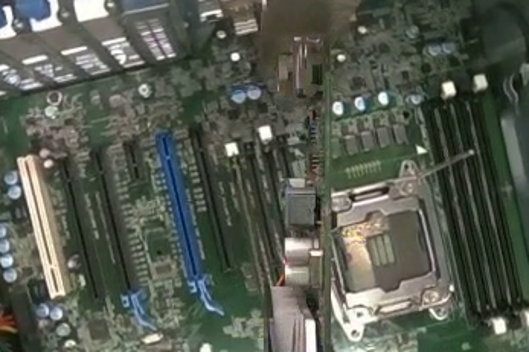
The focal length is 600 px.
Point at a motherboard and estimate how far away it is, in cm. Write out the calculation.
Location: (136, 188)
Opposite edges: (30, 318), (511, 194)
Span in the image = sqrt((511 - 30)^2 + (318 - 194)^2) = 497 px
Real span ≈ 30.8 cm
Distance = focal length * real span / span in the image = 600 * 30.8 / 497 = 37.2 cm
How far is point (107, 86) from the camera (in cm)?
36.7
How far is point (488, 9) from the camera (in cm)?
35.5
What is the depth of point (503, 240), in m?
0.376
